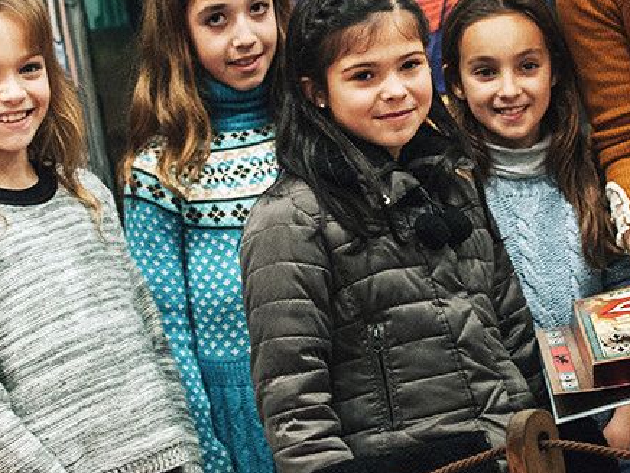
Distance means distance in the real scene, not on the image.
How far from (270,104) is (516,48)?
46 cm

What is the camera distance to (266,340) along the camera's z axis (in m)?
2.75

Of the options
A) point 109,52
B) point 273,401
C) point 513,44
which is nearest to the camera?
point 273,401

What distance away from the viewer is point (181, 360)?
128 inches

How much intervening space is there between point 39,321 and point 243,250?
0.39 metres

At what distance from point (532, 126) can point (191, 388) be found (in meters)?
0.78

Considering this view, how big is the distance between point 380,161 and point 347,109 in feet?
0.33

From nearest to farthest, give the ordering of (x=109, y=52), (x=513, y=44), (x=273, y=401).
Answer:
(x=273, y=401) < (x=513, y=44) < (x=109, y=52)

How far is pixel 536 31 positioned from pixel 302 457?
3.24 feet

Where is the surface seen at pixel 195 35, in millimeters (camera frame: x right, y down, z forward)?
(-218, -368, 3268)

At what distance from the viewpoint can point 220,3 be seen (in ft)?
10.6

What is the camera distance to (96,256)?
3105mm

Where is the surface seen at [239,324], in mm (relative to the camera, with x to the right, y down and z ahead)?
(-137, 159, 3262)

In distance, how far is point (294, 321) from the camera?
2.75 metres

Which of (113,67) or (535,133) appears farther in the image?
(113,67)

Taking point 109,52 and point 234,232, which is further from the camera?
point 109,52

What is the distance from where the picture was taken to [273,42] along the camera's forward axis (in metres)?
3.27

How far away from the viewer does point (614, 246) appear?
3201mm

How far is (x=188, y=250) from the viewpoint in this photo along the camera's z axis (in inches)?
129

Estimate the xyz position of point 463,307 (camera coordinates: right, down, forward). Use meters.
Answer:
(0.24, 0.11, 2.85)

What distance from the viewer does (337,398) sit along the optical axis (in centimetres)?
283

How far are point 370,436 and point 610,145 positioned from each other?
780 mm
